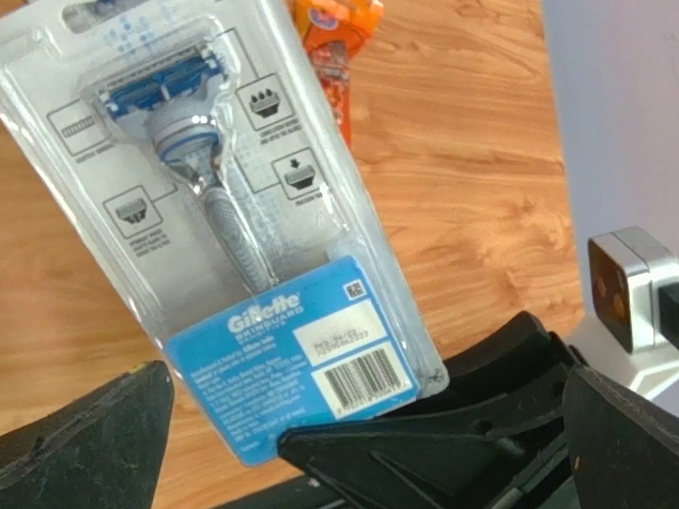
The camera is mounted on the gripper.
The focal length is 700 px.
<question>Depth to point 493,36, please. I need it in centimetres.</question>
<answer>79.9 cm.</answer>
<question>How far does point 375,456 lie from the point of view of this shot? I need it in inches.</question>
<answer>10.6 in.</answer>
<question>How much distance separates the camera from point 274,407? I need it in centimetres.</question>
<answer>26.9 cm.</answer>
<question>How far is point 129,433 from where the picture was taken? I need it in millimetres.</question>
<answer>122 mm.</answer>
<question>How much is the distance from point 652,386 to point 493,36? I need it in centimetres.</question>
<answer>61.1 cm.</answer>
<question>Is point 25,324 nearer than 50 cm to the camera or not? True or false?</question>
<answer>True.</answer>
